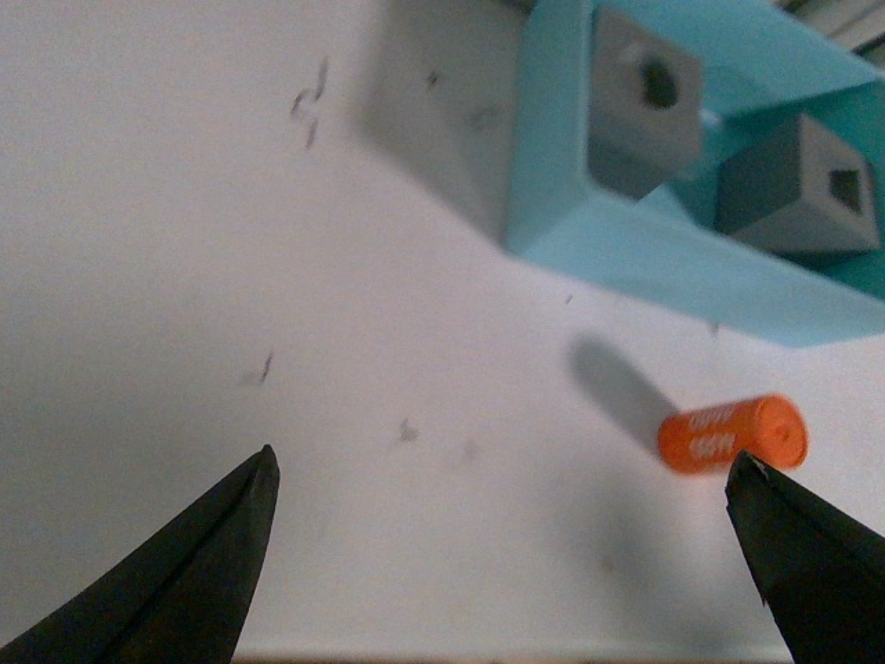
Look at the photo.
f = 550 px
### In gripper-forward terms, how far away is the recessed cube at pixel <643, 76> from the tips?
Roughly 34.9 cm.

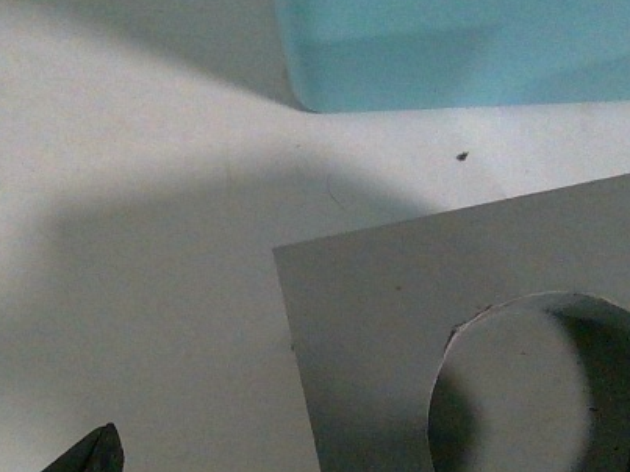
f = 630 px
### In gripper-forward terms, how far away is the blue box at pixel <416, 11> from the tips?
Roughly 9.0 cm.

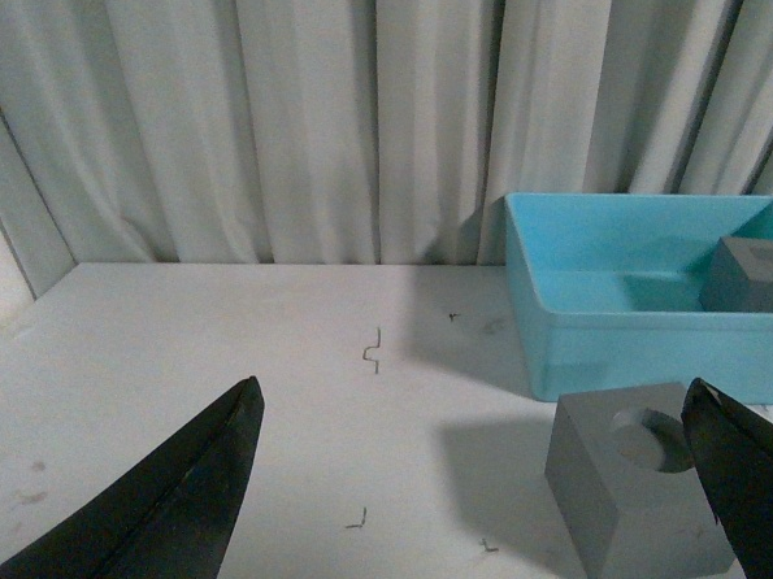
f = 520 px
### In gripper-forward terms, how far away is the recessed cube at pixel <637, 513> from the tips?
Roughly 9.7 cm.

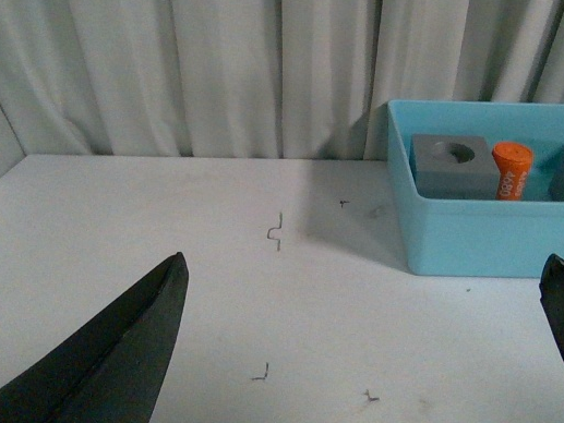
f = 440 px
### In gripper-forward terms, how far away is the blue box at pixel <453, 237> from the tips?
Roughly 25.6 cm.

